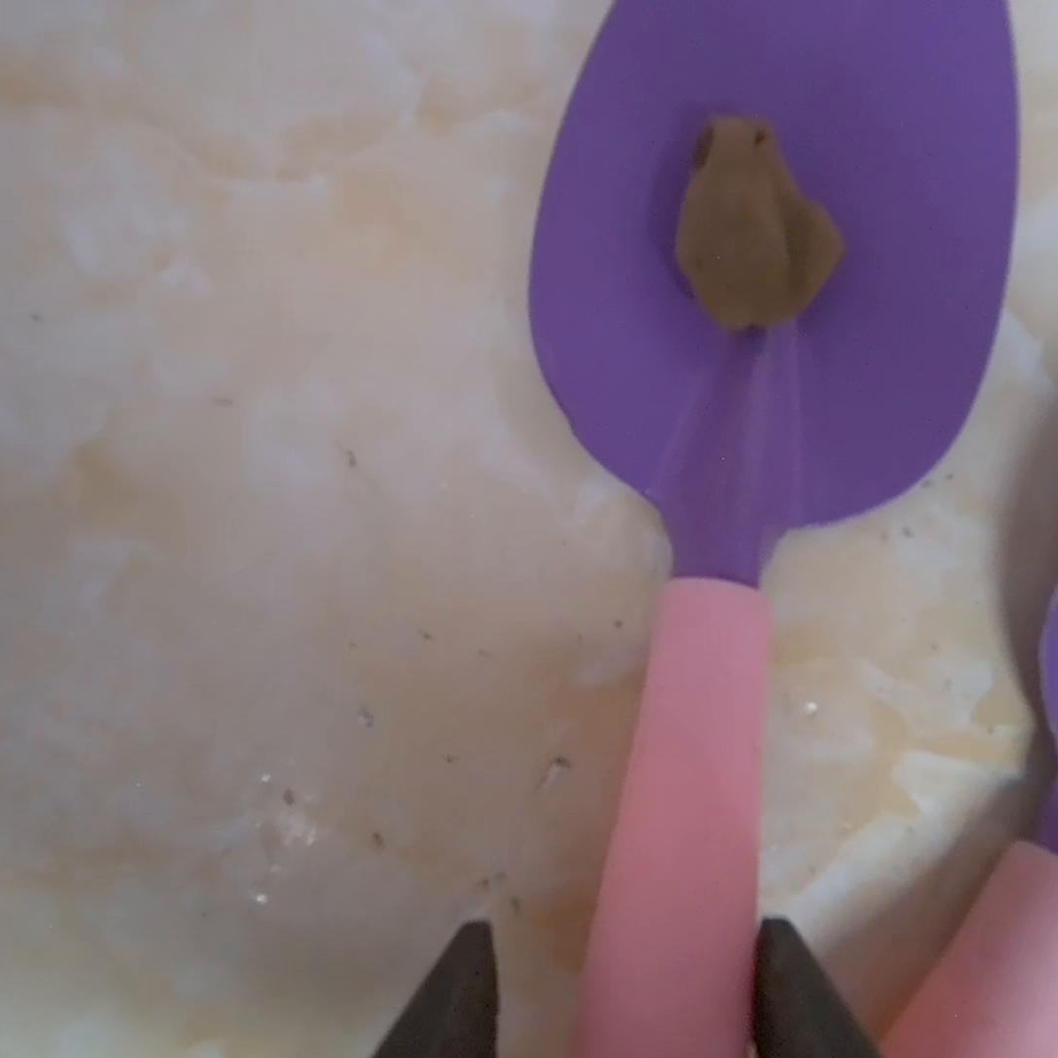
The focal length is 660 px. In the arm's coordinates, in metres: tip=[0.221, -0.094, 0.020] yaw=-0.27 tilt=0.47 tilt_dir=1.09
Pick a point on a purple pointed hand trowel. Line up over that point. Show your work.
Purple pointed hand trowel: pixel (895, 295)
Going straight down, the gripper lands at: (620, 957)
Error right in the picture ≈ 0.045 m
Error up in the picture ≈ 0.092 m
Picture right, in the arm's axes = (cos(yaw), sin(yaw)) = (cos(-0.27), sin(-0.27)) = (0.964, -0.267)
Picture up, in the arm's axes = (-sin(yaw), cos(yaw)) = (0.267, 0.964)
Move = error right × picture right + error up × picture up = 0.045 × (0.964, -0.267) + 0.092 × (0.267, 0.964) = (0.068, 0.077) m
Goal = tip + move = (0.221, -0.094) + (0.068, 0.077) = (0.289, -0.017) m
Length of the move = √(0.068² + 0.077²) = 0.103 m
Lined up to begin with (within 0.02 m)? 0.103 ≥ 0.02, so no
